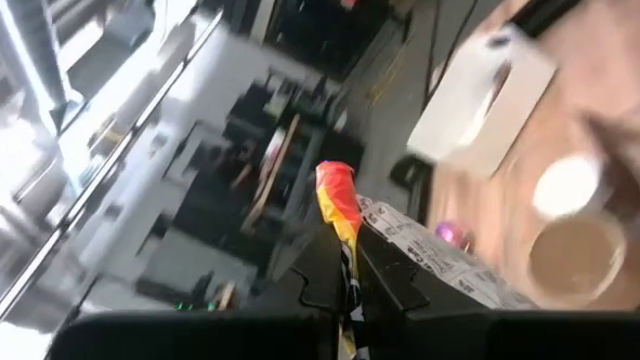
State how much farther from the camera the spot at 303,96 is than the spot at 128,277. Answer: about 0.97 metres
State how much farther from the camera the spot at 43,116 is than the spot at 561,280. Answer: about 2.41 metres
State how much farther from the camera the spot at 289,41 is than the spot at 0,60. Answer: about 2.33 metres
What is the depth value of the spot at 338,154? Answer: about 3.98 metres
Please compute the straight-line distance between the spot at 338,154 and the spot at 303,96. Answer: about 0.94 metres
